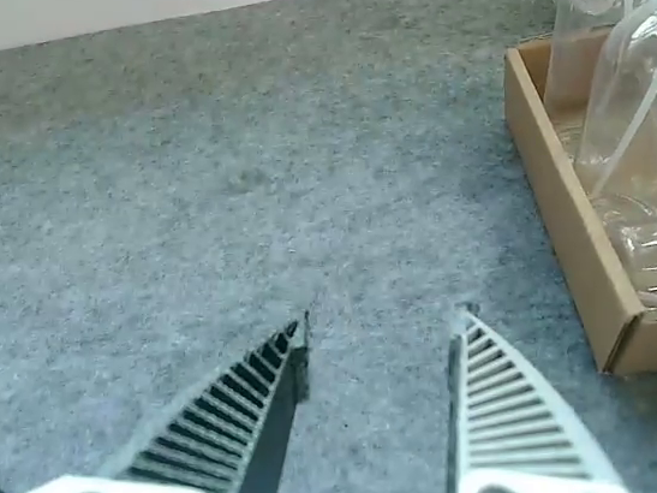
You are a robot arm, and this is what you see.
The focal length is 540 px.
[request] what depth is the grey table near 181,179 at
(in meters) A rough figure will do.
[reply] ~0.31 meters
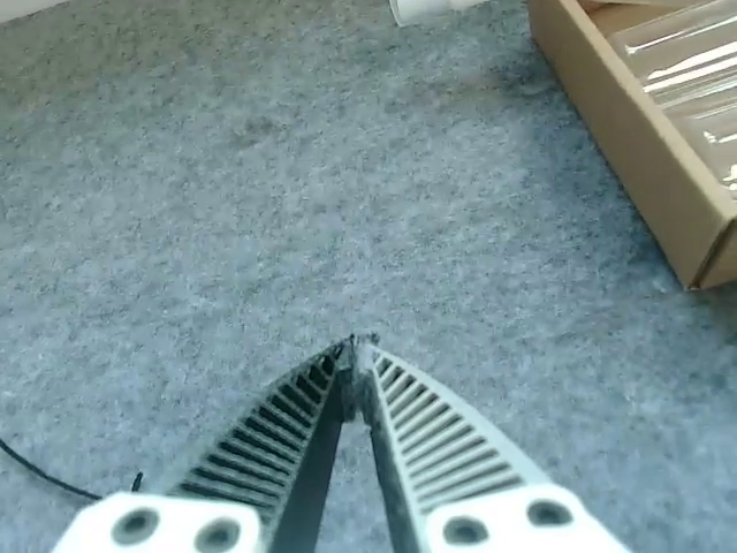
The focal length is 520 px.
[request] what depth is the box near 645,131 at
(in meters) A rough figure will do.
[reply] ~0.17 meters
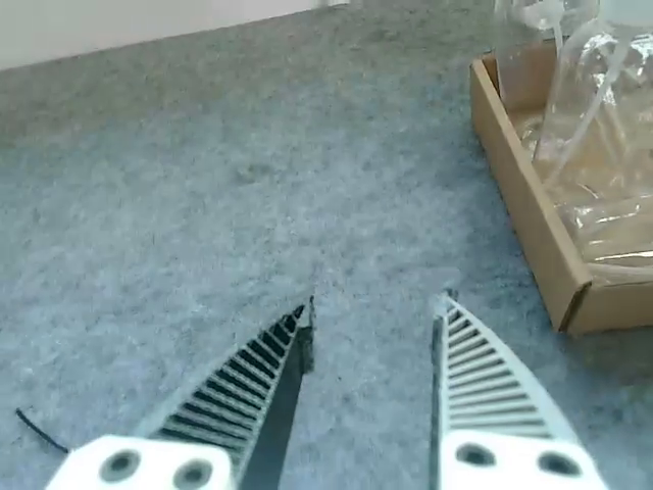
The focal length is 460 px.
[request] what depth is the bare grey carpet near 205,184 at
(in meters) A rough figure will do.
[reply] ~0.30 meters
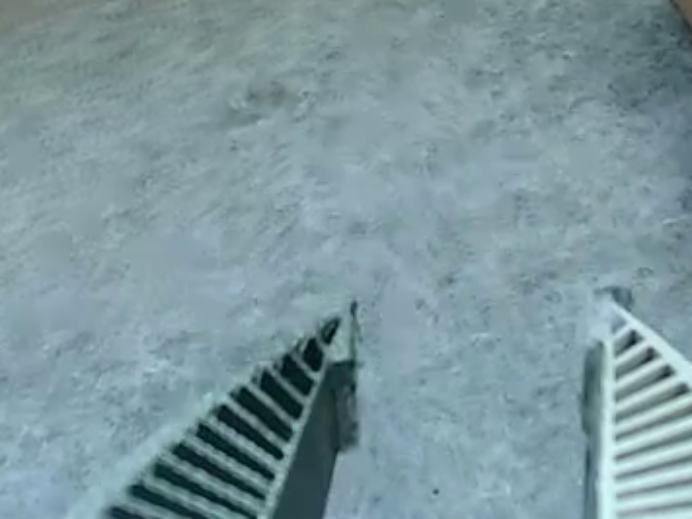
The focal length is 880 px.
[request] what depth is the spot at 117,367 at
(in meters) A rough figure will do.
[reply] ~0.25 meters
